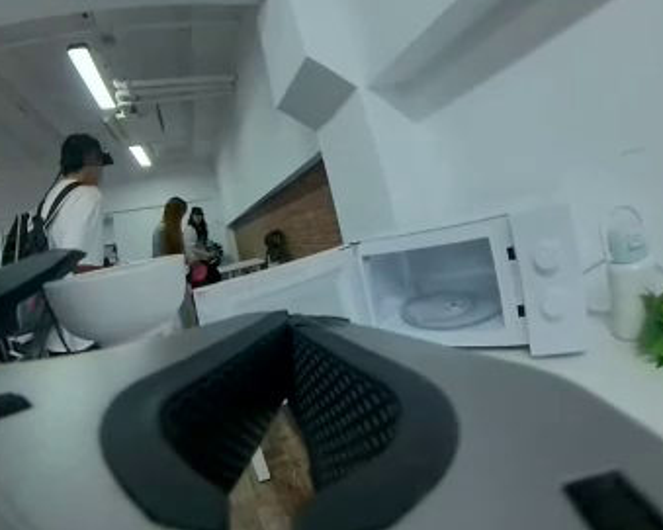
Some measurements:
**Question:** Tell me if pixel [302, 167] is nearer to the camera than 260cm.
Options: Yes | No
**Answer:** Yes

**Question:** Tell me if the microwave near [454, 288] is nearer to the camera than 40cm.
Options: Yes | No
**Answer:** No

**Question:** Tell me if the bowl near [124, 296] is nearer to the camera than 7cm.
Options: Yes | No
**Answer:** No

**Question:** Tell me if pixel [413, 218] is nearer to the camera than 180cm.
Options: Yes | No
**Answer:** Yes

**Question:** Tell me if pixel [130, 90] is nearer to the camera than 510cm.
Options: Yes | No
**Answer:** Yes

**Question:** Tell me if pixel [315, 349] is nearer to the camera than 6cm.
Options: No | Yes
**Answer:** No

